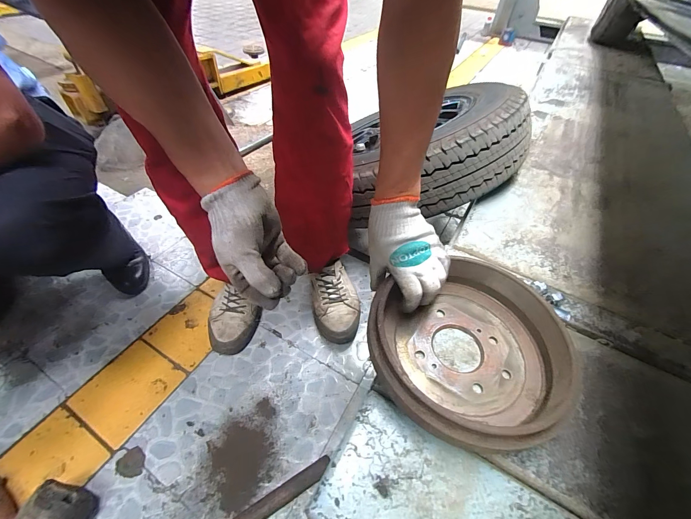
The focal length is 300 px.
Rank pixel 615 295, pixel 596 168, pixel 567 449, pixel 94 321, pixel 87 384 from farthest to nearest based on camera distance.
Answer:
pixel 596 168 > pixel 94 321 > pixel 87 384 > pixel 615 295 > pixel 567 449

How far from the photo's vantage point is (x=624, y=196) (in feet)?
2.332

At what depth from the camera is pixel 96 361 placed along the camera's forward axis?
59.6 centimetres

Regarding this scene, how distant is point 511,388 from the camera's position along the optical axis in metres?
0.391

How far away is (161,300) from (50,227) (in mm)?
343

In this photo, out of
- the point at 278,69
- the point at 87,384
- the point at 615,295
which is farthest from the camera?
the point at 87,384

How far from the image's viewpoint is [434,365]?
407mm

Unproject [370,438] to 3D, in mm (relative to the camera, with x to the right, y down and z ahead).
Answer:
(29, 208, 348)

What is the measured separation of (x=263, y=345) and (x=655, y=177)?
3.474 feet

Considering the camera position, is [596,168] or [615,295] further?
[596,168]

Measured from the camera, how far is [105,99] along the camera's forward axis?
1.020m

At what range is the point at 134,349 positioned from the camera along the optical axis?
62.1 centimetres

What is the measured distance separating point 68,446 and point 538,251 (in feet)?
2.939

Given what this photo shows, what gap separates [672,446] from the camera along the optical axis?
35.7 cm

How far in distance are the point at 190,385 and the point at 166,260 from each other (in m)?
0.356

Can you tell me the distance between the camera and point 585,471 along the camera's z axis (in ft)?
1.104

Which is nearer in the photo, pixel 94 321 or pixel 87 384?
pixel 87 384

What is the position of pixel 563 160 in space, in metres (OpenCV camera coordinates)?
(0.595, -0.270, 0.817)

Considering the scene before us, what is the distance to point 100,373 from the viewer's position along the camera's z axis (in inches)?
22.92

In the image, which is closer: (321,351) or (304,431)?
(304,431)

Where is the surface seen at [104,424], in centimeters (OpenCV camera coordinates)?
(-42.0, 28.9, 52.2)

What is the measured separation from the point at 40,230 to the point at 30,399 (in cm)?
38.2

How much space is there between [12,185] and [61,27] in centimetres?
21.6
